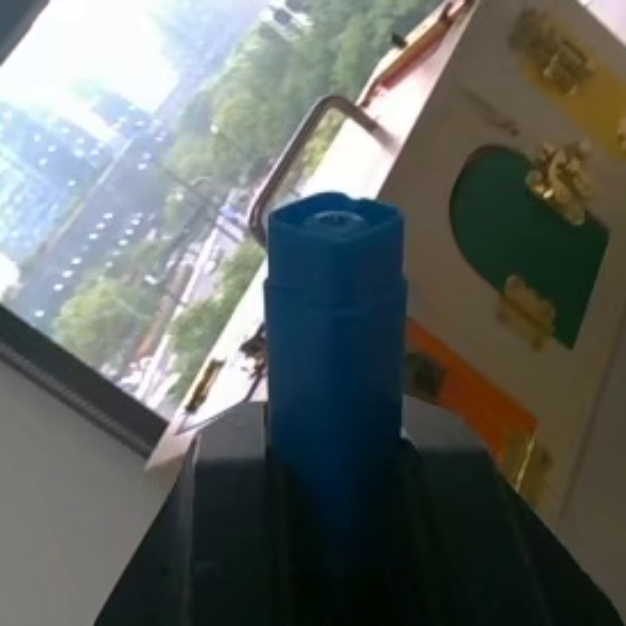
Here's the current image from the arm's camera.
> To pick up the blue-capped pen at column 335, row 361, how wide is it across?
Looks like 1.1 centimeters.
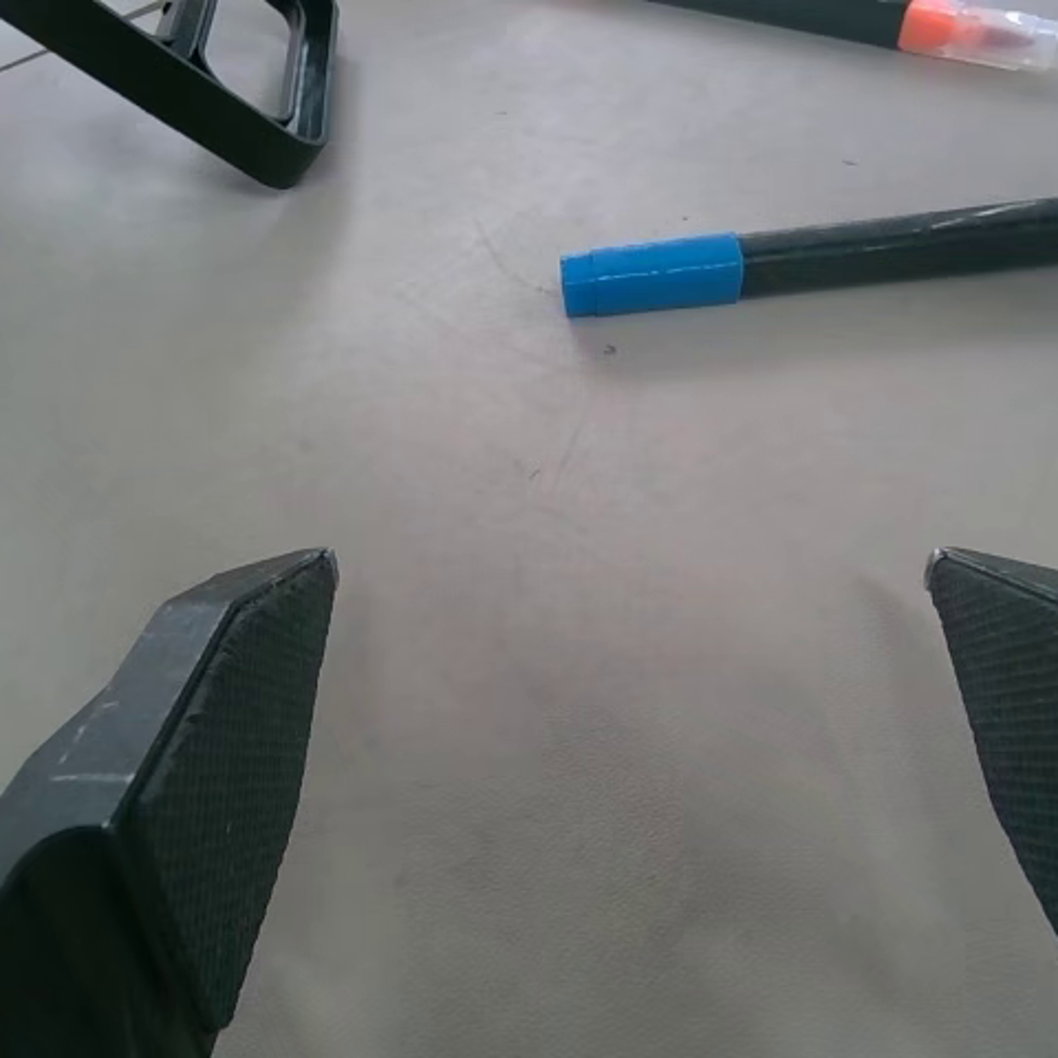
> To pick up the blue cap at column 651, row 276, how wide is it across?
Looks like 1.2 centimeters.
